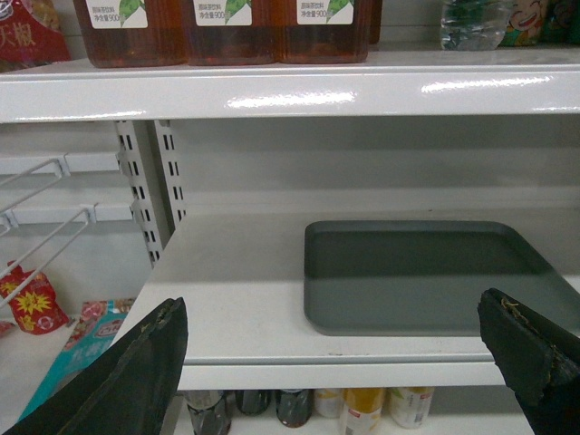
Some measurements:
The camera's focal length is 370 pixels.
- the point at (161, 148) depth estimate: 63.3cm
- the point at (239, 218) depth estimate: 68.2cm
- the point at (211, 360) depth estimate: 40.3cm
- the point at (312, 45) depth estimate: 26.0cm
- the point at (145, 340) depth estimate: 7.9cm
